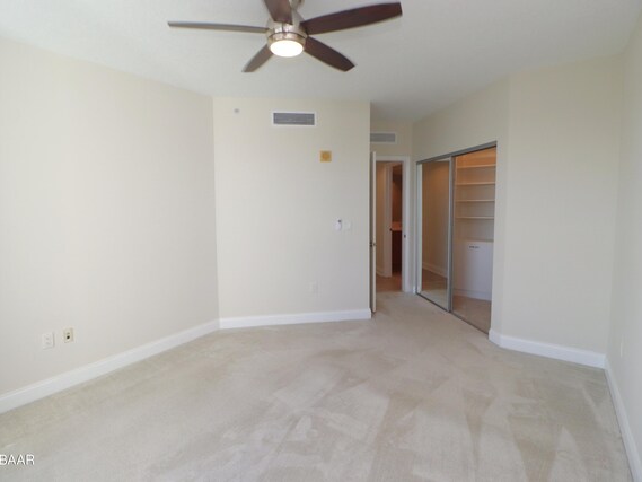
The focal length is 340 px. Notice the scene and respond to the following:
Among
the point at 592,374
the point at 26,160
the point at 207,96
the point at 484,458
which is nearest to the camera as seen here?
the point at 484,458

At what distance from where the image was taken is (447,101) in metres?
4.09

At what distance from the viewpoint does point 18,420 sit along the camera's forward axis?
2.20 metres

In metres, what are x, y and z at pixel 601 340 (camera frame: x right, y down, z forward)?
(2.36, 0.84, 3.02)

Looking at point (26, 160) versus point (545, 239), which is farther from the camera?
point (545, 239)

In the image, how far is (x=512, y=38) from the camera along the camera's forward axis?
8.33 feet

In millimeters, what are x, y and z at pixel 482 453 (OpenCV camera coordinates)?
(893, 1180, 1964)

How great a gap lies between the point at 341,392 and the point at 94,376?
204cm

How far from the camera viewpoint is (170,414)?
2272mm

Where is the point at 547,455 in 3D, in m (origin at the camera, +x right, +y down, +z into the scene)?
(1.24, 1.18, 1.96)

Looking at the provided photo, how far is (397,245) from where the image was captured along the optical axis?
7.04m

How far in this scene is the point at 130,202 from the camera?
2996 mm

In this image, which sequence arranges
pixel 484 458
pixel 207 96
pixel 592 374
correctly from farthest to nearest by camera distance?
pixel 207 96 > pixel 592 374 > pixel 484 458

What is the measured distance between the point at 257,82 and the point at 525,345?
3.53 metres

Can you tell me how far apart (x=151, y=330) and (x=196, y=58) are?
2.45 meters

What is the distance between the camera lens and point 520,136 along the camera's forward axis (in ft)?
10.5

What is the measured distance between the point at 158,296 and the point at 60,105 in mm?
1784

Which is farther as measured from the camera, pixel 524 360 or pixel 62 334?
pixel 524 360

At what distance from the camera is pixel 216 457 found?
74.3 inches

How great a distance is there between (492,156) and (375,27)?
12.2 feet

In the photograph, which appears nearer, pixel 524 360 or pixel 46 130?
pixel 46 130

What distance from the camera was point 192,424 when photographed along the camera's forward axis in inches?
85.3

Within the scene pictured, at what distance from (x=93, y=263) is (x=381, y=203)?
15.5 feet
